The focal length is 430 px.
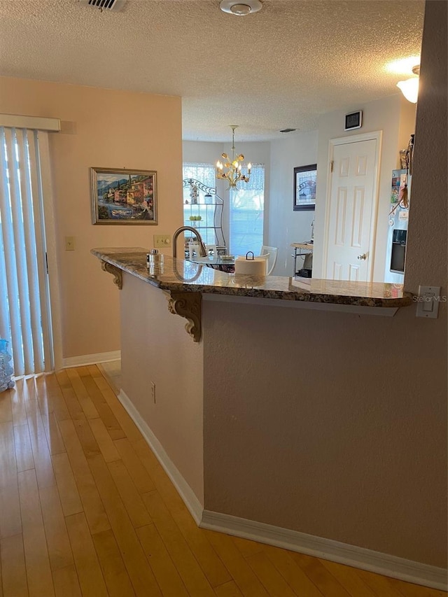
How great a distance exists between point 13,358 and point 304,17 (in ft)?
10.3

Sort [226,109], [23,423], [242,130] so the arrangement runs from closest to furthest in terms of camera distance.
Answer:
[23,423] < [226,109] < [242,130]

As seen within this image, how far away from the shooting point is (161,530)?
74.3 inches

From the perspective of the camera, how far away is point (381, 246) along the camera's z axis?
3.99m

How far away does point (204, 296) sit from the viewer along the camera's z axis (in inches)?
67.5

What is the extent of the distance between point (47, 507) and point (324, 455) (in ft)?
4.35

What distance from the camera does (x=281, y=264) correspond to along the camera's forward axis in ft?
22.5

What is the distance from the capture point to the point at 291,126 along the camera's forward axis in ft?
17.5

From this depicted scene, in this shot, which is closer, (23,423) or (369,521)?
(369,521)

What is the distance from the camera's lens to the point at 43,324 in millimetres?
3615

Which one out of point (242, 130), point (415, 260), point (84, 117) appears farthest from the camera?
point (242, 130)

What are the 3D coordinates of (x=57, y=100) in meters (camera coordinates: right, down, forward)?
(-1.31, -1.55, 3.40)

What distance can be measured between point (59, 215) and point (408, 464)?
310cm

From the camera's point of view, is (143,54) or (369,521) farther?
(143,54)

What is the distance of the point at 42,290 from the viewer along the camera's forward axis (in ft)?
11.7

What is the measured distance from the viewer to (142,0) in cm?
202

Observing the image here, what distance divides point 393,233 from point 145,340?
2433mm

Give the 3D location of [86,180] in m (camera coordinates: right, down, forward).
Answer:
(-1.15, -0.98, 3.62)

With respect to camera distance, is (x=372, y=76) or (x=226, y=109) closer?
(x=372, y=76)

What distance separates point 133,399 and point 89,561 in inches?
50.7

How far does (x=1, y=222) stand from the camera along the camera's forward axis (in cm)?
334

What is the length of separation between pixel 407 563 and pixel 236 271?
1.32 metres

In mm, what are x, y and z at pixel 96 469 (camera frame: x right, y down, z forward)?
(-688, 920, 2338)
